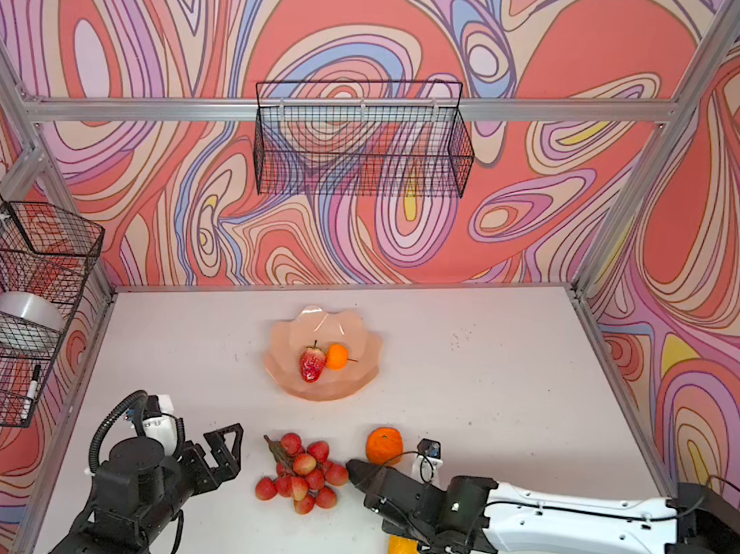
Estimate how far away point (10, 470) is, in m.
0.900
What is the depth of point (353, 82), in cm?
91.7
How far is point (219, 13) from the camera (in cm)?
83.1
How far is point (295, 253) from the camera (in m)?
1.203
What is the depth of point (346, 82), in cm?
91.8
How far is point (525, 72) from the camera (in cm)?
91.0
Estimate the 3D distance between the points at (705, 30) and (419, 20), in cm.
48.1
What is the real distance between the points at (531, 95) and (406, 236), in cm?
38.0
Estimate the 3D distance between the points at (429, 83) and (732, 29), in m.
0.483
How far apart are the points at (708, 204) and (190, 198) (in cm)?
99.1
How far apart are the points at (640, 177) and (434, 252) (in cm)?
44.3
